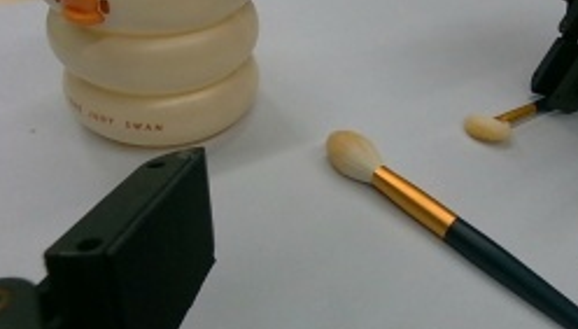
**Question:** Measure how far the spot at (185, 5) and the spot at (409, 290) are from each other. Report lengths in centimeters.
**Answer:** approx. 15.6 cm

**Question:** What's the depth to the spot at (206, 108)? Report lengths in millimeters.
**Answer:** approx. 264 mm

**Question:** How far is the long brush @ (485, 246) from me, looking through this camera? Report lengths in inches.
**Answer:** approx. 8.5 in

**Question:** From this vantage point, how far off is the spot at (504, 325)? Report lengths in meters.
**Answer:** approx. 0.201 m

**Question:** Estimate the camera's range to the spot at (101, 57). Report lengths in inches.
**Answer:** approx. 9.3 in

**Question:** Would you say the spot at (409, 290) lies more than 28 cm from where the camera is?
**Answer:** nope

